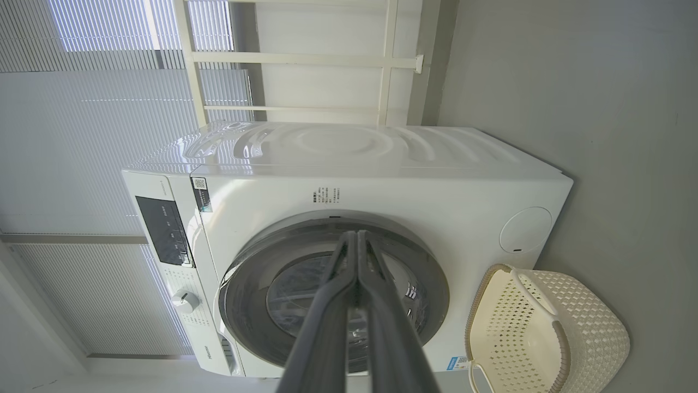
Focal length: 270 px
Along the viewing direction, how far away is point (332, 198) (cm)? 43.5 centimetres
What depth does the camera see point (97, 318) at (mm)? 1631 millimetres
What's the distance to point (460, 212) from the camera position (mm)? 456 millimetres
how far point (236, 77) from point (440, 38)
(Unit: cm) 78.7 centimetres
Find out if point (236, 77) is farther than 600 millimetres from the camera Yes
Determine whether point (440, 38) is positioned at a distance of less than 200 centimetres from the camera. Yes
